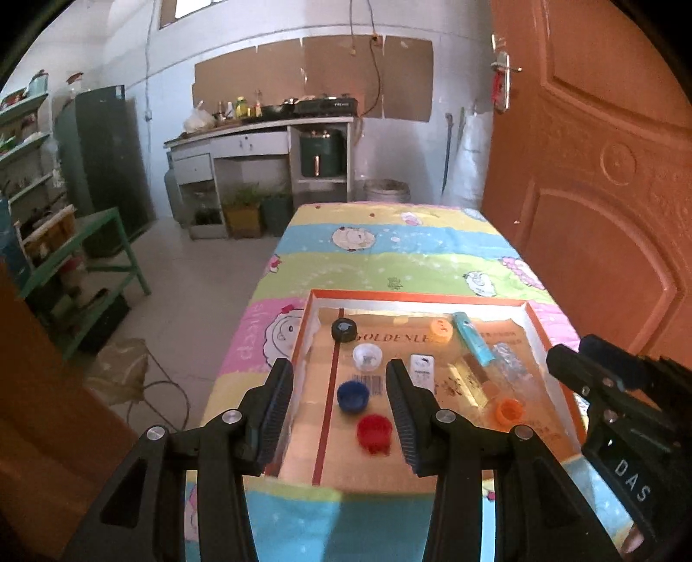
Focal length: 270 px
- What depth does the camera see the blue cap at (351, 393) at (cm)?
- 23.9cm.
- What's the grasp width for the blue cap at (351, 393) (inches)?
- 1.2in.
